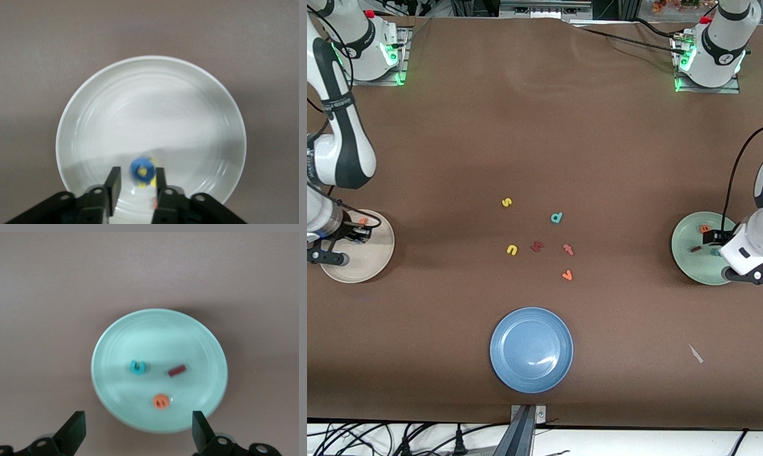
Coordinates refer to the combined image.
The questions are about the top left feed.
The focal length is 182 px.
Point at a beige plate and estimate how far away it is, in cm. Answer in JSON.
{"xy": [150, 103], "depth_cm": 20.0}
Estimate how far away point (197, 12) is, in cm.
18.9
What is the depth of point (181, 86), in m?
0.194
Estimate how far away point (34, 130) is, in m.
0.207
